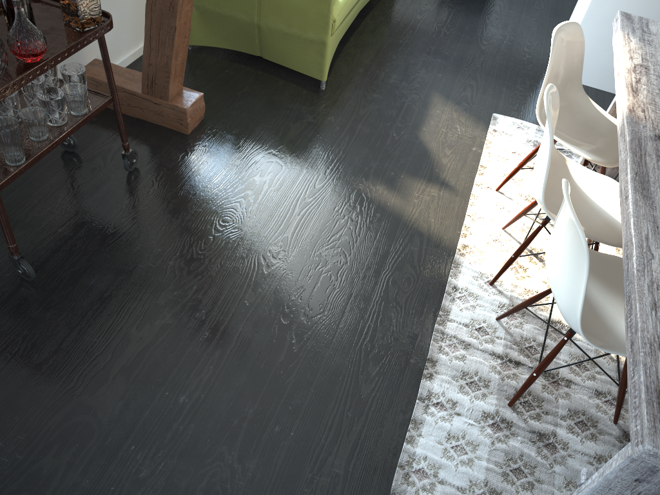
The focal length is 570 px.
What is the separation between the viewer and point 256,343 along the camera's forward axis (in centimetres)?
207

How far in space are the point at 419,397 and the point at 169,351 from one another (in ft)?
2.92

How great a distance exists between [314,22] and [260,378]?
2050mm

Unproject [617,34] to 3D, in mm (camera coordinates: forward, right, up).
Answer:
(2579, 1298, 961)

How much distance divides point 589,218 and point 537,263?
417mm

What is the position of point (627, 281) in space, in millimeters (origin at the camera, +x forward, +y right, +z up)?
(1485, 773, -90)

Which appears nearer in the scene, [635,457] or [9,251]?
[635,457]

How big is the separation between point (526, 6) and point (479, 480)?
13.7 ft

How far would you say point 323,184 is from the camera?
9.07ft

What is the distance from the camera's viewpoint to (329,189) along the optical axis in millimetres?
2744

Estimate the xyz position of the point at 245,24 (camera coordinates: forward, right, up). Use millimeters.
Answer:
(3278, -482, 1277)

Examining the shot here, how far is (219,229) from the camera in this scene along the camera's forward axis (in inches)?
96.6

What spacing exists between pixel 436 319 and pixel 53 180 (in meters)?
1.76

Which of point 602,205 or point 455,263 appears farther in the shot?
point 455,263

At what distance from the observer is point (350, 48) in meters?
3.79

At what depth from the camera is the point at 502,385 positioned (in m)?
2.09

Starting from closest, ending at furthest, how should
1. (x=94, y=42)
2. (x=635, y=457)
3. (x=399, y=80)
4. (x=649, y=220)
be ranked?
(x=635, y=457) < (x=649, y=220) < (x=94, y=42) < (x=399, y=80)

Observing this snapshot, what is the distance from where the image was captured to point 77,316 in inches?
80.7

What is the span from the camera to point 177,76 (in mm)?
2758

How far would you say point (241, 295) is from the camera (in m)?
2.22

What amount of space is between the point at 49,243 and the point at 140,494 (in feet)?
3.62

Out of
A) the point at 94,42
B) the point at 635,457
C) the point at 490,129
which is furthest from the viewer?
the point at 490,129

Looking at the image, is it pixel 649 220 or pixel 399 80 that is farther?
pixel 399 80
